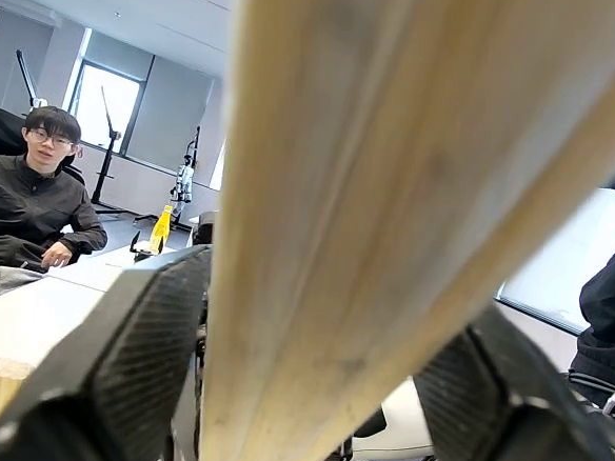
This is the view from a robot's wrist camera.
### the depth at the point at 176,277? Round it.
7 cm

### Estimate how far from the lens the point at 38,304 is. Round it.
68 cm

### How far back from the lens is the point at 48,167? Round it.
129 cm

### Of the point at 12,292 and the point at 169,278, which is a longer way from the camera?
the point at 12,292

### what depth is the point at 161,394 at
Round it.
7 cm

